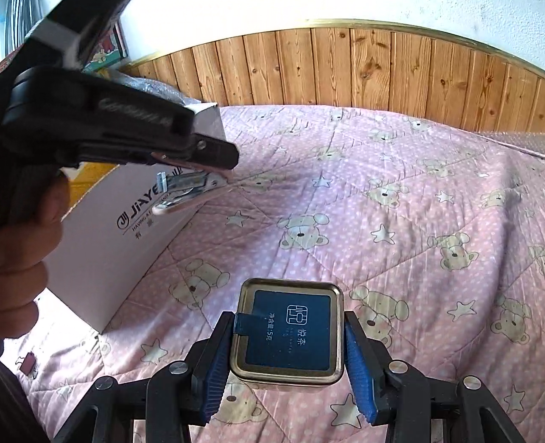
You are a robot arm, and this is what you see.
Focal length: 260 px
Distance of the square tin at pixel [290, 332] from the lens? about 3.9 in
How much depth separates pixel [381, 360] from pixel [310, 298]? about 1.3 in
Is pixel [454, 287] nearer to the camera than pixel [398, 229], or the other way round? pixel [454, 287]
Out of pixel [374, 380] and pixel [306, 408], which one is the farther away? pixel [306, 408]
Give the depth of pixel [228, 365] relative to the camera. about 3.6 in
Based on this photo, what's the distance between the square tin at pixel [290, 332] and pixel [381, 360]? about 1.5 in
